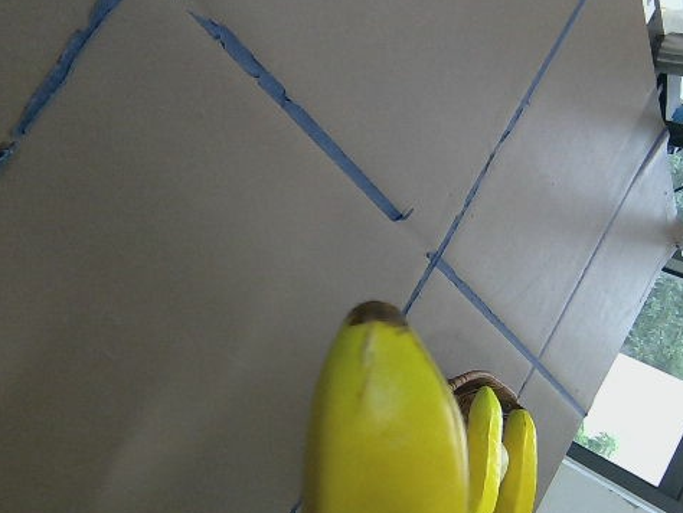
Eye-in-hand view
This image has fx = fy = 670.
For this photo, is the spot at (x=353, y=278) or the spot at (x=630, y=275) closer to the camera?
The spot at (x=353, y=278) is in front.
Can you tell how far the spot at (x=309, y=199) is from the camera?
That's 46.0 cm.
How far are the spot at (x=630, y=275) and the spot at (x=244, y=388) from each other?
Roughly 88.4 cm.
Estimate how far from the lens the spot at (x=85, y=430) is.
Roughly 38.5 cm from the viewpoint.
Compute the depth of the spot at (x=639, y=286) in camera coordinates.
Roughly 122.7 cm.
